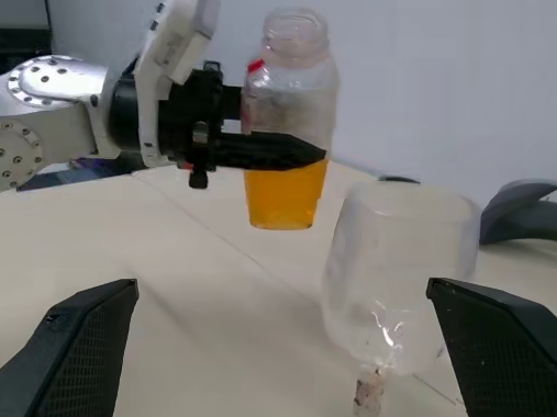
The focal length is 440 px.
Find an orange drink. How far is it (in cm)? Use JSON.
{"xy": [283, 193], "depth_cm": 29.6}
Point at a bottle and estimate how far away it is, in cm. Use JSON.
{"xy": [290, 109], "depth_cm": 26.0}
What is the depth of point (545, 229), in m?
0.505
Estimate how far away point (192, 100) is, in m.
0.259
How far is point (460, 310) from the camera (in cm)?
9.1
